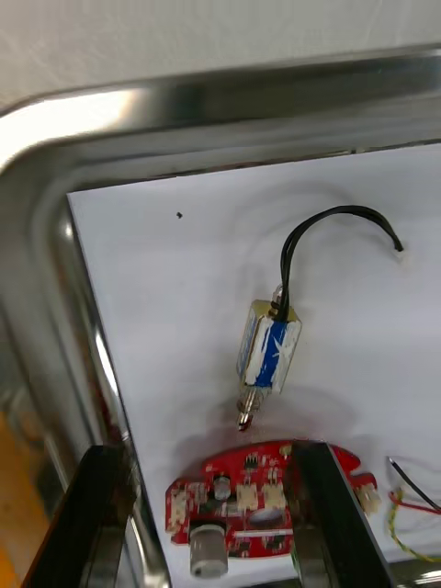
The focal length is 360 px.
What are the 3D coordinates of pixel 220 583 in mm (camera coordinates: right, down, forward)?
(4, 156, 186)

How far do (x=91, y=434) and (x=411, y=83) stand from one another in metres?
0.148

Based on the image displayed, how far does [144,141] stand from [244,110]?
26 millimetres

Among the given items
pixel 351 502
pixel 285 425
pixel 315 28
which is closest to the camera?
pixel 351 502

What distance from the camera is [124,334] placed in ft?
0.434

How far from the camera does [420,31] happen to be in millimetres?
109

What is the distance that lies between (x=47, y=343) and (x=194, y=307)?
5.0 centimetres

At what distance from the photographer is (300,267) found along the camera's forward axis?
129 mm

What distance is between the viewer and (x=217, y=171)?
0.379 feet

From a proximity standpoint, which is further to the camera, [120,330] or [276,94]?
[120,330]

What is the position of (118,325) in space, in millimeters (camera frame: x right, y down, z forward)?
(-34, 15, 131)

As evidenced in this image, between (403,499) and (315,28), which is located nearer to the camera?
(315,28)

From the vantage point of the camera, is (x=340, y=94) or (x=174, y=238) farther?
(x=174, y=238)

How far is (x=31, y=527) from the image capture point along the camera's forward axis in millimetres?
167

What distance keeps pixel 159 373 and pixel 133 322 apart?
0.077ft

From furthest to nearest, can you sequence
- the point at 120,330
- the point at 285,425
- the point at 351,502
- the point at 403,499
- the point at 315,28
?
the point at 403,499
the point at 285,425
the point at 120,330
the point at 315,28
the point at 351,502

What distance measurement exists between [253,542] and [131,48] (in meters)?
0.209

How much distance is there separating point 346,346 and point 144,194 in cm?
9.5

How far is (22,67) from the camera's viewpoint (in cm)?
10.4

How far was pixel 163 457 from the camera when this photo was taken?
0.502ft

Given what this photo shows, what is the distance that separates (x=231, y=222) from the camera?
122 millimetres

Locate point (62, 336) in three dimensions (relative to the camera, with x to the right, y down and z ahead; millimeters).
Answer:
(-50, 17, 120)

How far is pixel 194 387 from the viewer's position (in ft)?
0.467
